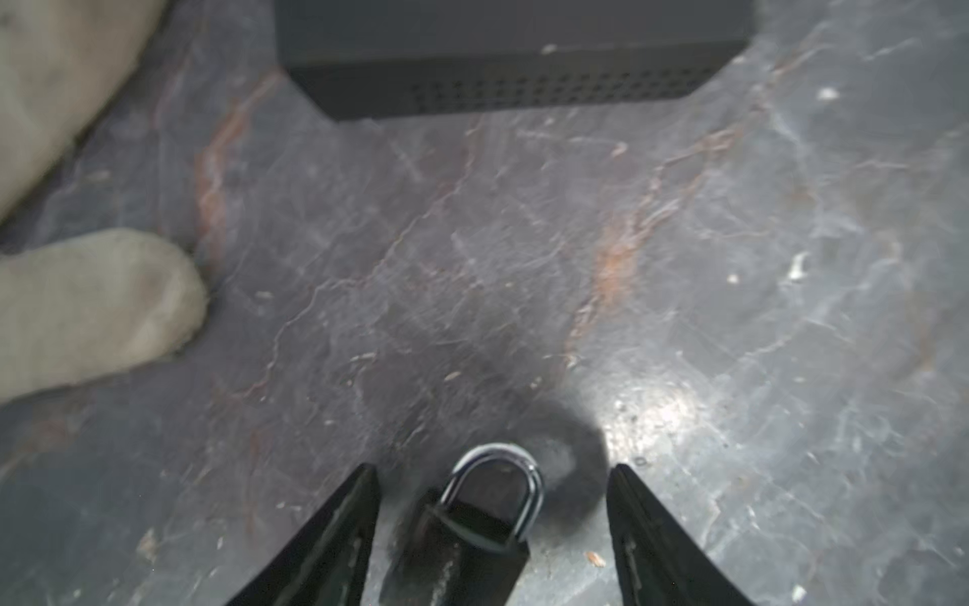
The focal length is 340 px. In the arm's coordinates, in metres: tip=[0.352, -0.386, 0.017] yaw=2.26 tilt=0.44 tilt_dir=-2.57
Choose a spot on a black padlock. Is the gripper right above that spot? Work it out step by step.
Black padlock: pixel (459, 564)
Going straight down, the gripper lands at: (486, 477)
Gap right in the image ≈ -0.008 m
Gap up in the image ≈ -0.014 m
Image right, in the arm's axes = (cos(yaw), sin(yaw)) = (cos(2.26), sin(2.26)) = (-0.636, 0.772)
Image up, in the arm's axes = (-sin(yaw), cos(yaw)) = (-0.772, -0.636)
Move = gap right · image right + gap up · image up = -0.008 · (-0.636, 0.772) + (-0.014) · (-0.772, -0.636) = (0.016, 0.003) m
Target = tip + move = (0.352, -0.386) + (0.016, 0.003) = (0.368, -0.383) m
Length of the move = √(0.016² + 0.003²) = 0.016 m
Lined up (within 0.02 m)? 0.016 < 0.02, so yes
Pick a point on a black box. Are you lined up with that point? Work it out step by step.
Black box: pixel (378, 57)
Going straight down, the gripper lands at: (486, 477)
Gap right in the image ≈ -0.023 m
Gap up in the image ≈ 0.095 m
Image right, in the arm's axes = (cos(yaw), sin(yaw)) = (cos(2.26), sin(2.26)) = (-0.636, 0.772)
Image up, in the arm's axes = (-sin(yaw), cos(yaw)) = (-0.772, -0.636)
Move = gap right · image right + gap up · image up = -0.023 · (-0.636, 0.772) + 0.095 · (-0.772, -0.636) = (-0.059, -0.078) m
Target = tip + move = (0.352, -0.386) + (-0.059, -0.078) = (0.293, -0.464) m
Length of the move = √((-0.059)² + (-0.078)²) = 0.098 m
Lined up (within 0.02 m)? 0.098 ≥ 0.02, so no
